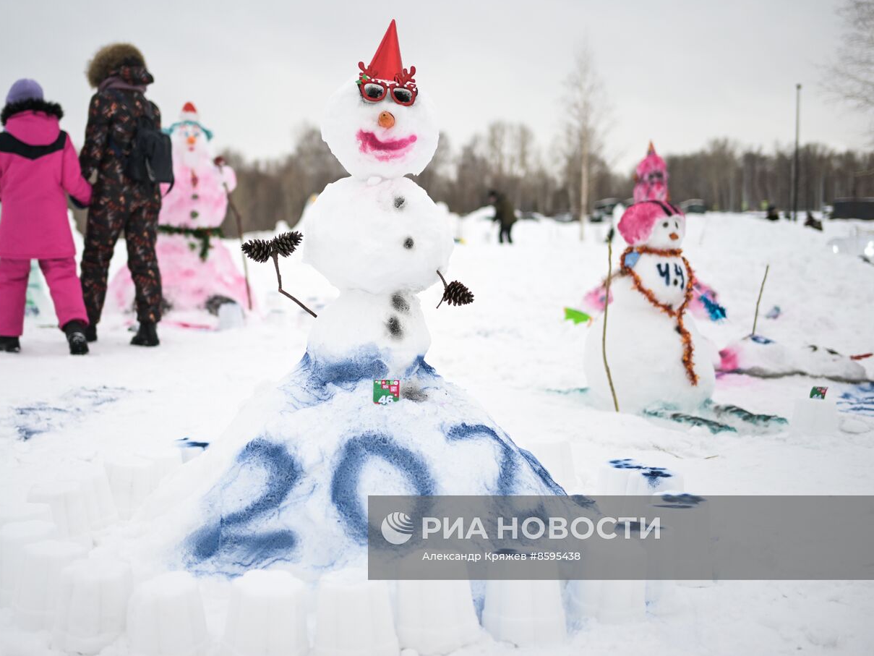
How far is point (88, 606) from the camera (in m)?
1.956
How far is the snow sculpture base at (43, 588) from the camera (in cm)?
205.3
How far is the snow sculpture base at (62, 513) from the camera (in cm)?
256.1
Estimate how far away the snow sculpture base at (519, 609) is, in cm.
201.8
